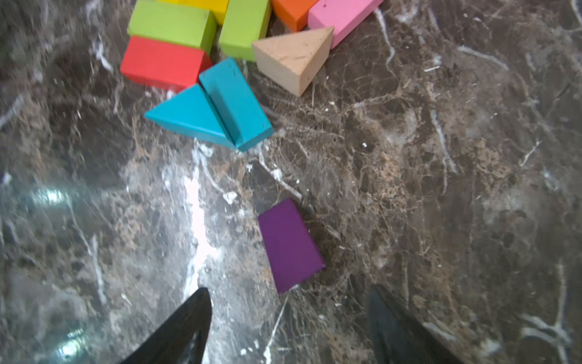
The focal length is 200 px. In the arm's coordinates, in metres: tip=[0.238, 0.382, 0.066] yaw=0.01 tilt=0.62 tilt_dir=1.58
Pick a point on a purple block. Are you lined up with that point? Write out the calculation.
Purple block: at (289, 244)
Spot straight below the gripper: (291, 288)
Offset right in the picture ≈ -0.001 m
Offset up in the picture ≈ 0.019 m
Picture right, in the arm's axes = (cos(yaw), sin(yaw)) = (cos(0.01), sin(0.01)) = (1.000, 0.010)
Picture up, in the arm's axes = (-sin(yaw), cos(yaw)) = (-0.010, 1.000)
Move = offset right × picture right + offset up × picture up = -0.001 × (1.000, 0.010) + 0.019 × (-0.010, 1.000) = (-0.001, 0.019) m
New position = tip + move = (0.238, 0.382) + (-0.001, 0.019) = (0.237, 0.401) m
Length of the move = √((-0.001)² + 0.019²) = 0.019 m
Lined up (within 0.02 m)? 0.019 < 0.02, so yes
